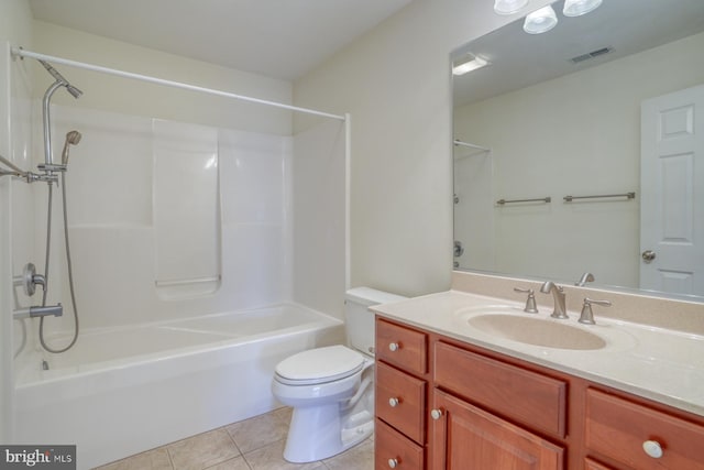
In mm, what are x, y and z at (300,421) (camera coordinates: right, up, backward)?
(-255, -926, -1664)

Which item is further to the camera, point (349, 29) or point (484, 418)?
point (349, 29)

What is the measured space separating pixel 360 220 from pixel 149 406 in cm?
158

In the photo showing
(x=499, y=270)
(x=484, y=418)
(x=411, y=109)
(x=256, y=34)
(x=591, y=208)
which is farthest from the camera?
(x=256, y=34)

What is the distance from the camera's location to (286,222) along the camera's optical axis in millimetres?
3033

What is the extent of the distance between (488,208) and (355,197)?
968 millimetres

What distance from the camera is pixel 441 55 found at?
1.69m

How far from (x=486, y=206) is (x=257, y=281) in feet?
6.64

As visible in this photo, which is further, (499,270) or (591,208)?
(499,270)

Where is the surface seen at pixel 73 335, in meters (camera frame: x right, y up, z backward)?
(-1.82, -0.65, -2.18)

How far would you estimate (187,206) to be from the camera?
8.51 ft

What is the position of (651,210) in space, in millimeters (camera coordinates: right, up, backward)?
(992, 80, -1105)

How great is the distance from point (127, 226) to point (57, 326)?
29.4 inches

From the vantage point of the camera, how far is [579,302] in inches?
48.0

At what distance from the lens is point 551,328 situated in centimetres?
116

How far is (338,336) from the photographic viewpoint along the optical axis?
2344mm

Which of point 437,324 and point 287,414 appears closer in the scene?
point 437,324

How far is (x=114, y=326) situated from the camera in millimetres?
2320

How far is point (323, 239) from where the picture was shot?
8.57 feet

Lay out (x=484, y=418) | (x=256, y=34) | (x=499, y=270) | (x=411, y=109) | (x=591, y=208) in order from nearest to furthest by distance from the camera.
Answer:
(x=484, y=418) → (x=591, y=208) → (x=499, y=270) → (x=411, y=109) → (x=256, y=34)

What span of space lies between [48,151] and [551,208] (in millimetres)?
2575

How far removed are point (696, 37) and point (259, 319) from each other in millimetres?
2869

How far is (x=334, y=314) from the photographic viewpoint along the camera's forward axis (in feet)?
8.26
